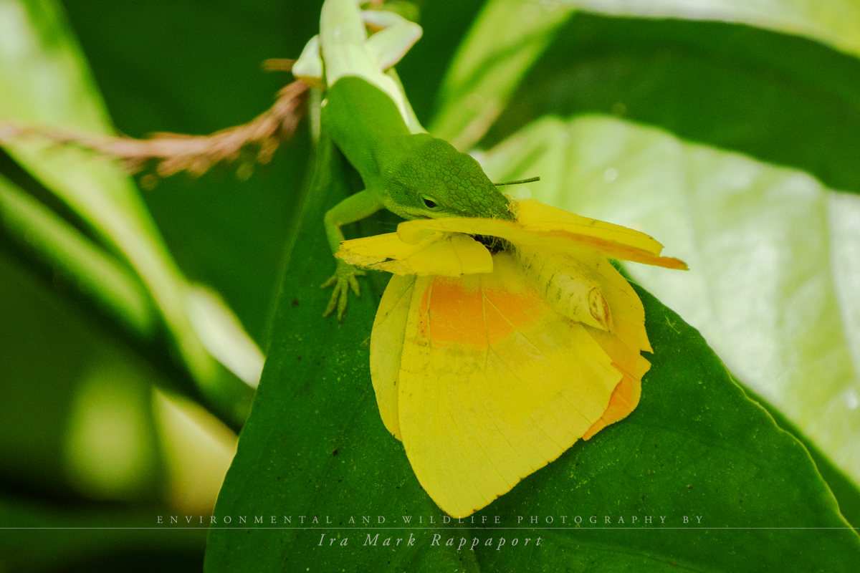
**Question:** If you stretched a string from the spot at pixel (845, 197) straight to the yellow butterfly near (503, 342), how long would it be (centimeters)? Just the number.
**Answer:** 8

**Question:** If I'm looking through this camera, how far away is the yellow butterfly near (503, 342) (centimeters)? Just the number.
**Answer:** 8

**Question:** what depth is the spot at pixel (671, 243) at
Use centimeters. Just the number.
**Answer:** 12

**Question:** From the camera, how far is the spot at pixel (773, 322) (centimeters)? Just the number.
**Answer:** 11

**Question:** What depth does the camera see the spot at pixel (760, 247) at (centimeters)? Just the number.
**Answer:** 12

**Question:** Guess how far the spot at pixel (845, 197) is from the lens. Use centimeters. Just the number.
**Answer:** 12

